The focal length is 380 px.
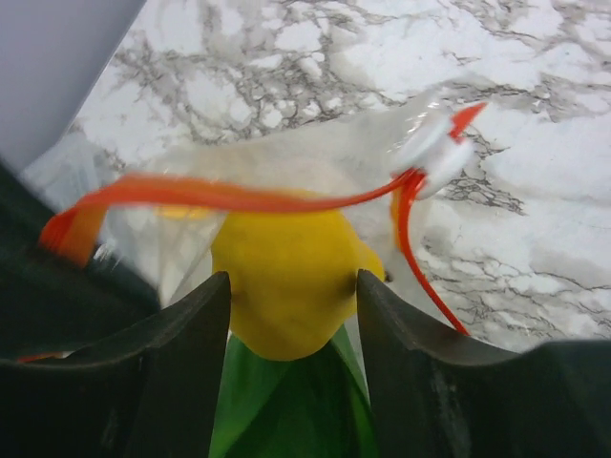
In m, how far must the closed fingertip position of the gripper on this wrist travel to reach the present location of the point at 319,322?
0.020

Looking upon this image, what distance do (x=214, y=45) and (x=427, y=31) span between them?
251mm

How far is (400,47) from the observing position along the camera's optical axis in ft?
1.196

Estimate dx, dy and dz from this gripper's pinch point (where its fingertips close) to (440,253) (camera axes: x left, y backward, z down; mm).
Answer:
(-116, -160, -1)

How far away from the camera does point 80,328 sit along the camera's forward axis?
9.4 centimetres

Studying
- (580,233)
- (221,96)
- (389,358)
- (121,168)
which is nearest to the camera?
(389,358)

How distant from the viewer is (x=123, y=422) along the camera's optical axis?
0.063 metres

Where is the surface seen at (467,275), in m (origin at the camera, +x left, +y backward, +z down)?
(-0.127, -0.299, 0.035)

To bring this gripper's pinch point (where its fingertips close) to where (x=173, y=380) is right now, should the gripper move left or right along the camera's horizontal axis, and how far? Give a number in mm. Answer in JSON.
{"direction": "left", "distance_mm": 25}

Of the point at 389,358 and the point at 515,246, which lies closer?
the point at 389,358

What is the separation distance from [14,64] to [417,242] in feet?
1.808

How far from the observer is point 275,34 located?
16.69 inches

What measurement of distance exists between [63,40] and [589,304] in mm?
671

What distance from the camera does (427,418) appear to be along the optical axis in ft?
0.202

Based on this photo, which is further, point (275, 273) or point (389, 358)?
point (275, 273)

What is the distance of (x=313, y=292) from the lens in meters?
0.144

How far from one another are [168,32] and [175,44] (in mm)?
25

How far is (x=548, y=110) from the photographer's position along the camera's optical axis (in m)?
0.304

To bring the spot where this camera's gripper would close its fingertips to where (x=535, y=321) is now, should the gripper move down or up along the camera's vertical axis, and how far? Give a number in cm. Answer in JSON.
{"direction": "down", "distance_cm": 4.7}

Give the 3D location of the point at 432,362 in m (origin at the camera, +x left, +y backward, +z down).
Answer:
(-0.020, -0.060, 0.021)

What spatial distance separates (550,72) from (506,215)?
128 mm

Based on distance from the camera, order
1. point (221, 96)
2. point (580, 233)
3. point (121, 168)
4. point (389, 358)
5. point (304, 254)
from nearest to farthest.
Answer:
point (389, 358)
point (304, 254)
point (580, 233)
point (221, 96)
point (121, 168)

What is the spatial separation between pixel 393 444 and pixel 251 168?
0.338 metres

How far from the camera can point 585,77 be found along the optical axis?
0.299 m

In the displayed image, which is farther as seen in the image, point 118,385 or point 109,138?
point 109,138

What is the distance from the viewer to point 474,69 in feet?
1.094

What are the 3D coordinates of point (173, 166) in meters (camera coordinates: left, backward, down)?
(0.157, -0.434, -0.075)
